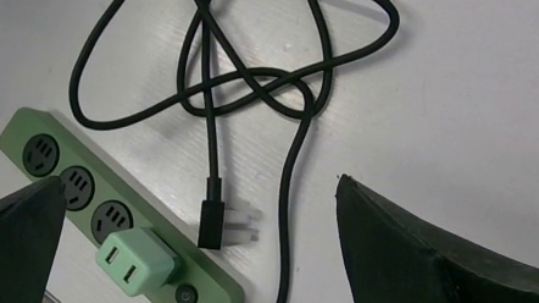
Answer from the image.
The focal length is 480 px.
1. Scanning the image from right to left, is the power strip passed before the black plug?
no
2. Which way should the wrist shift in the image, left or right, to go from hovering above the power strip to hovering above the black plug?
right
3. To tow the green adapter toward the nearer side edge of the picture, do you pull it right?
no
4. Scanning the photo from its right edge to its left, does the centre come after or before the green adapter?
before
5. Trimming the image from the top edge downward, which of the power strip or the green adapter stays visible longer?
the green adapter
